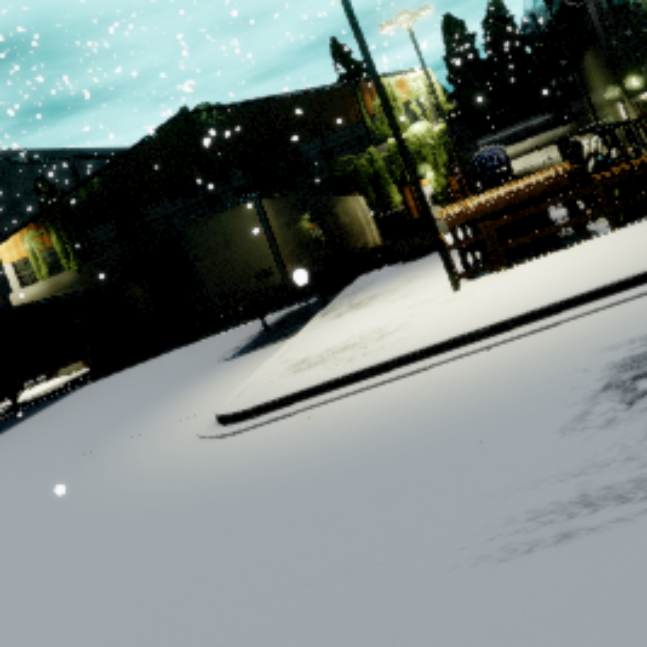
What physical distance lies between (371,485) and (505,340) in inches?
176

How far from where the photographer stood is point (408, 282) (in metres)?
22.1

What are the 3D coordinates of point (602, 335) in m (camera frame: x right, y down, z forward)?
(3.83, 0.10, 10.58)

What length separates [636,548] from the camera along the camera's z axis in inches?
218

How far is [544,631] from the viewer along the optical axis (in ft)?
16.8

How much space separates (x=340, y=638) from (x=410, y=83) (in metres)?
31.9

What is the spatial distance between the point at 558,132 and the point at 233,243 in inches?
856

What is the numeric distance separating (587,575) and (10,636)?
6.28 metres

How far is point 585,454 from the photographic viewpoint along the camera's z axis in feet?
23.9

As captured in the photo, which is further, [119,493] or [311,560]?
[119,493]

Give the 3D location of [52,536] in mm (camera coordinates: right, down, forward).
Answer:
(-3891, 2945, 12184)

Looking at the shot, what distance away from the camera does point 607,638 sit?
190 inches

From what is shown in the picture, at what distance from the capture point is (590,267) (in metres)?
13.9

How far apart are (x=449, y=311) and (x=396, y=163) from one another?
21653 mm

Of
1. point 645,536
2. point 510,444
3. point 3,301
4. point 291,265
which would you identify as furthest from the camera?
point 3,301

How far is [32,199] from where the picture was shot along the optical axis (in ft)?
199

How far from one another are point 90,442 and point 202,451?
20.7 ft

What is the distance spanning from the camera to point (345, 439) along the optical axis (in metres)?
10.8

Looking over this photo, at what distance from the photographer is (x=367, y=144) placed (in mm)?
36039

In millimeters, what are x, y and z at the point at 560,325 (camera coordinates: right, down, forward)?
(3682, -36, 11929)

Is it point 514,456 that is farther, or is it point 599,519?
point 514,456

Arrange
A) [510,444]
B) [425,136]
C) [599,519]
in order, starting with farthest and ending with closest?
[425,136]
[510,444]
[599,519]

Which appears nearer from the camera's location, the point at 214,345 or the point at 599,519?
the point at 599,519
